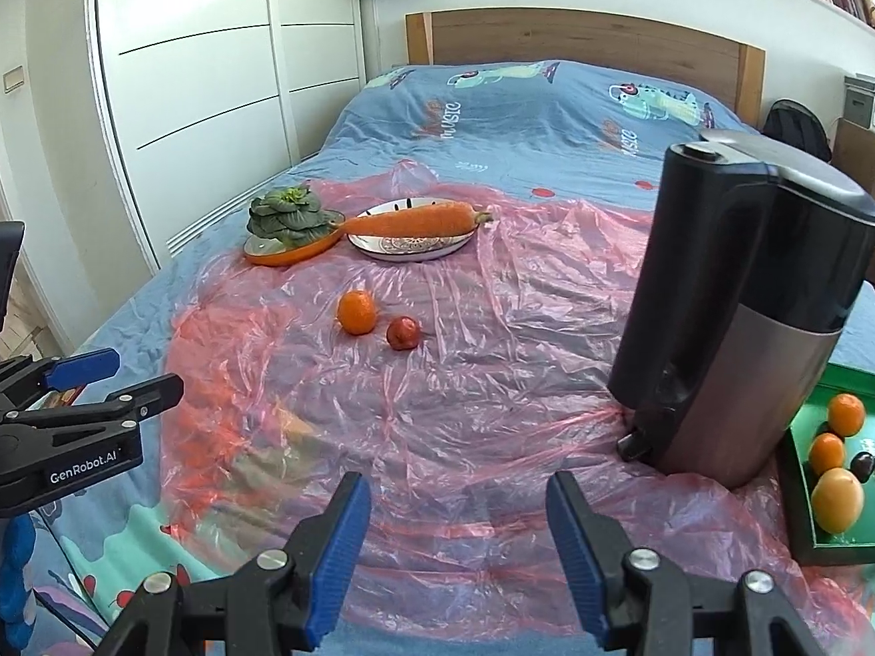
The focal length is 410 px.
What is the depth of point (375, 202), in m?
0.65
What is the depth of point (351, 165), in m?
0.89
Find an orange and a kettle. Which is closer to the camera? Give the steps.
Orange: at (356, 310), depth ≈ 40.6 cm
Kettle: at (763, 238), depth ≈ 15.2 cm
Depths: 15.2 < 40.6
Closer: kettle
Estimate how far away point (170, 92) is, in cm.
71.8
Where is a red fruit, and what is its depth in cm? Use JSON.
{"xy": [404, 331], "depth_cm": 38.0}
